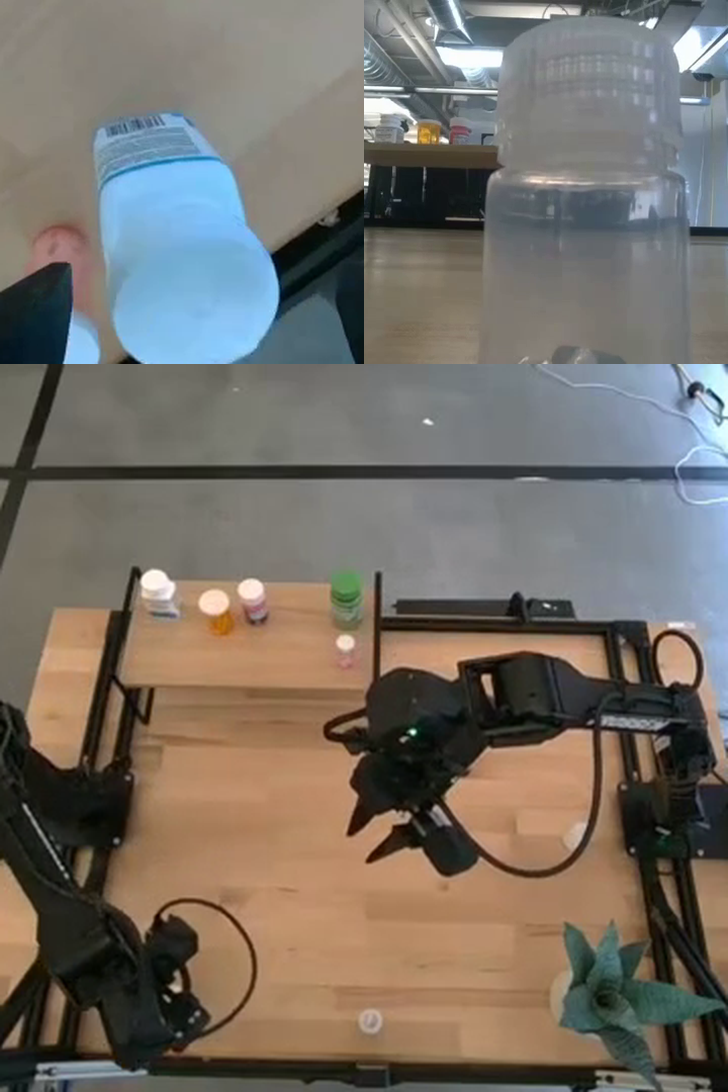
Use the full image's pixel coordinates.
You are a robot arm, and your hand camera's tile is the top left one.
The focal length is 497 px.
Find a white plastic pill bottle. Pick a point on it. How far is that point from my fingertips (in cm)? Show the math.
Where the fingertips would meet: at (196, 288), depth ≈ 11.0 cm
White plastic pill bottle: at (177, 251), depth ≈ 11.0 cm
Ahead = object depth − fingertip depth = 11.0 − 11.0 = 0.0 cm
Right of the fingertips ≈ -0.4 cm
Down from the fingertips ≈ -0.8 cm
Straight-line distance = √(ahead² + right² + down²) = √(0.0² + (-0.4)² + (-0.8)²) = 0.9 cm
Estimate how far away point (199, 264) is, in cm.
11.0
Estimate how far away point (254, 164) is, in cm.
19.7
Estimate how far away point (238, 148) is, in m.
0.193
